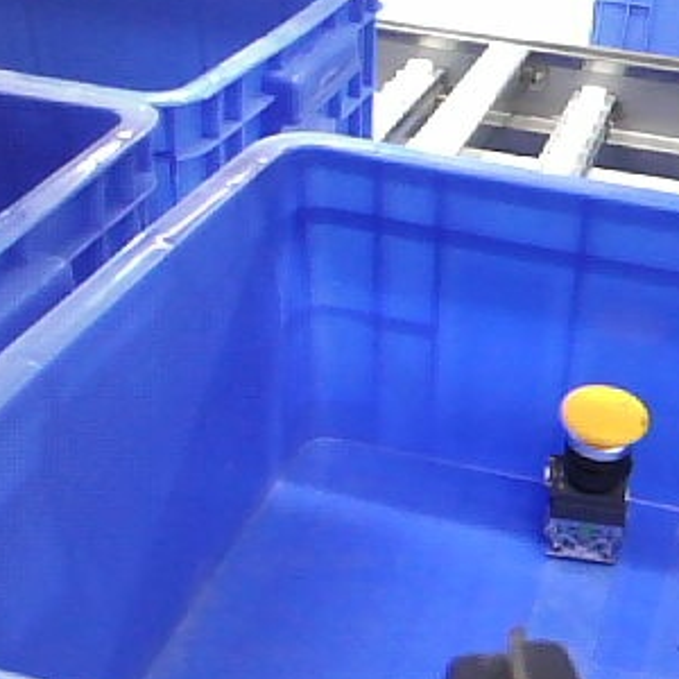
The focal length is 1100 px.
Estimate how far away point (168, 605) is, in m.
0.428
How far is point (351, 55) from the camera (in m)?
0.665
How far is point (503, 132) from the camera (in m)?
1.021
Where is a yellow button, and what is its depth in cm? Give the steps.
Position in the image: (603, 415)
Endpoints: (562, 416), (648, 416)
Apparent span = 648 - 562 = 86 px
Physical span ≈ 3.6 cm
Distance from the camera = focal length × physical span / apparent span = 1100 × 3.6 / 86 = 46.0 cm
